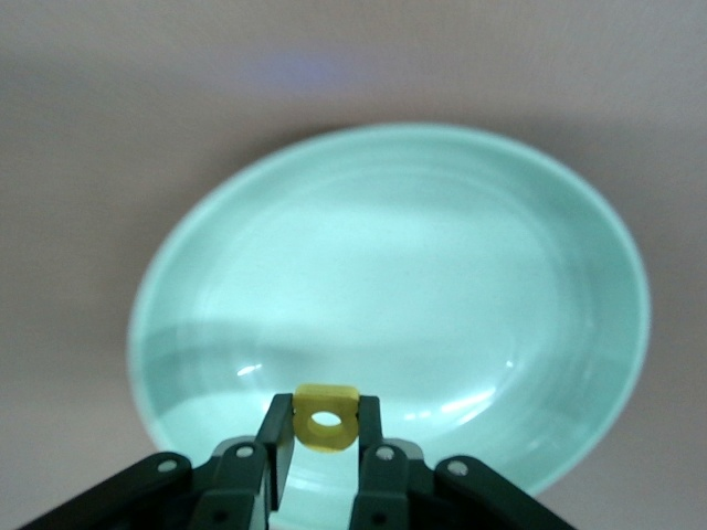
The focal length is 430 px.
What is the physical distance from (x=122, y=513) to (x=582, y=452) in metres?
0.186

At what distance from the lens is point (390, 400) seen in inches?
7.95

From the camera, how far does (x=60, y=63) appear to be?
0.448 feet

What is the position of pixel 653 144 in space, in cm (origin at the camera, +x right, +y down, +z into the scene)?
(11.2, -4.6, 16.0)

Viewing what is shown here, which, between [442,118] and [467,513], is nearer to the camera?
[467,513]

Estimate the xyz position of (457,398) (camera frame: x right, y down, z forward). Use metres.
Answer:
(0.048, 0.063, 0.204)

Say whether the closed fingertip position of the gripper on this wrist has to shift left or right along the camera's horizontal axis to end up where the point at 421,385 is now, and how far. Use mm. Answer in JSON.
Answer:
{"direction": "right", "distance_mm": 41}

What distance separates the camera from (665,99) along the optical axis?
0.153m

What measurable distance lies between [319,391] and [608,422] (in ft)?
0.429

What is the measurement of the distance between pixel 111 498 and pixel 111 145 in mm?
113

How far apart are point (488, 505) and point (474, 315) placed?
0.097 meters

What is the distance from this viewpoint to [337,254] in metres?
0.167

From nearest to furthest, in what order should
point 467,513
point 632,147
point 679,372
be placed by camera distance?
point 467,513
point 632,147
point 679,372

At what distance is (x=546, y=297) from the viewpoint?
0.180 metres

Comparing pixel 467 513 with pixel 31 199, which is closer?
pixel 467 513

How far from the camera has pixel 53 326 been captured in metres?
0.179

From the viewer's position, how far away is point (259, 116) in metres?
0.147

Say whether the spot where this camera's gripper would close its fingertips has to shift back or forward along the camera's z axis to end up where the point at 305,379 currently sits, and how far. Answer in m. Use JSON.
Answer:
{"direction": "forward", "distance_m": 0.028}

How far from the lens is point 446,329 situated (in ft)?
0.612

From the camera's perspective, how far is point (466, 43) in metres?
0.141

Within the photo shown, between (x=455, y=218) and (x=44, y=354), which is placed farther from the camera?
(x=44, y=354)

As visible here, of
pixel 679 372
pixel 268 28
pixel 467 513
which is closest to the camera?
pixel 467 513

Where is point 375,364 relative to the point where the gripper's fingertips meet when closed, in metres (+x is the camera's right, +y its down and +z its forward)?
(0.019, -0.016, 0.028)

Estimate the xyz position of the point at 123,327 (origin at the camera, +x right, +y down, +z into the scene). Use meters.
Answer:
(-0.099, 0.026, 0.181)

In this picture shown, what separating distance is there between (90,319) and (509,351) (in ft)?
0.600

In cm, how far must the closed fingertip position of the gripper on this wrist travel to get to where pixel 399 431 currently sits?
6.1

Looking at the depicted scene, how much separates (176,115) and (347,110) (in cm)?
5.9
